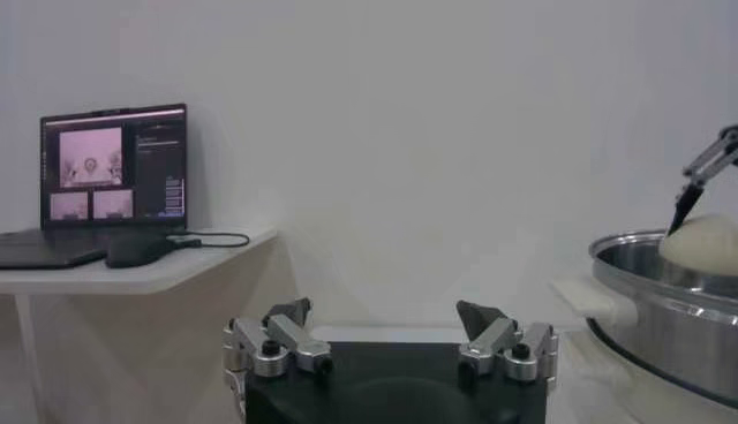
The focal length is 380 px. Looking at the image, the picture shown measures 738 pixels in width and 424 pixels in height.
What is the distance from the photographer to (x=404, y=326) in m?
0.74

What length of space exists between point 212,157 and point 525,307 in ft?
2.24

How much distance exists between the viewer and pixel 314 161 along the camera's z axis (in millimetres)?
745

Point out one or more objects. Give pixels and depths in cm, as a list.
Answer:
- held bun (702, 245): 37.4 cm

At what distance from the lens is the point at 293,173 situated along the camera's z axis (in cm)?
75.6

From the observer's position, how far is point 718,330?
10.19 inches

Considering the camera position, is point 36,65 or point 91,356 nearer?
point 36,65

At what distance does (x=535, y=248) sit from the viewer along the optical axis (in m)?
0.69

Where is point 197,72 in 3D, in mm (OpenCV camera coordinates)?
(-352, -288, 767)

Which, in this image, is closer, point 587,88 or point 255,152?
point 587,88

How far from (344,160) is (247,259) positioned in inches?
11.62

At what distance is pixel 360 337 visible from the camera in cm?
71.8

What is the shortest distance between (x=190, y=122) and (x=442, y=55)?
0.52 meters

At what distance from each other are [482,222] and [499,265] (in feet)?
0.28

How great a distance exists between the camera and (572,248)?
2.218ft

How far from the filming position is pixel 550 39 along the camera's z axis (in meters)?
0.65

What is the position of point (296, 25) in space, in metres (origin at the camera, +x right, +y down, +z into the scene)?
(-0.141, -0.358, 0.721)

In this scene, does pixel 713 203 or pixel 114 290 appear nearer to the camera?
pixel 114 290
